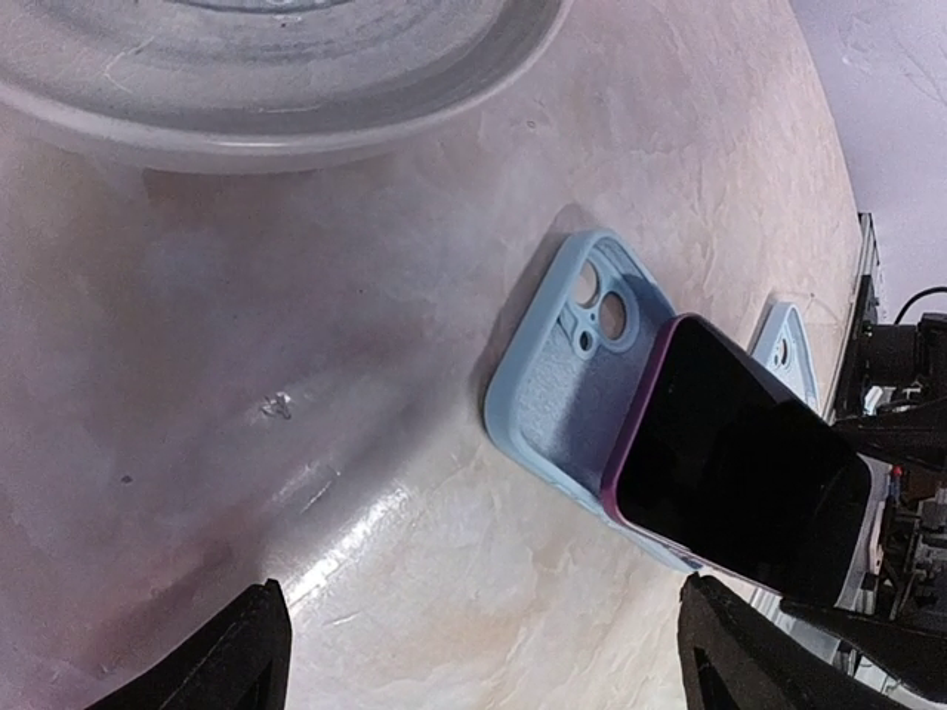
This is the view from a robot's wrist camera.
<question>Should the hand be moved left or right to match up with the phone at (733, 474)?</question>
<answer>Right.</answer>
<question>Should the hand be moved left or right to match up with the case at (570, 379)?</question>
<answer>Right.</answer>
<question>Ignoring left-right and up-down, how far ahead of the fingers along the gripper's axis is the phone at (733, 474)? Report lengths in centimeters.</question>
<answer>6.2 cm.</answer>
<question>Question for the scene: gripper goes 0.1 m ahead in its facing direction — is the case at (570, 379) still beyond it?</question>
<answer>Nope.</answer>
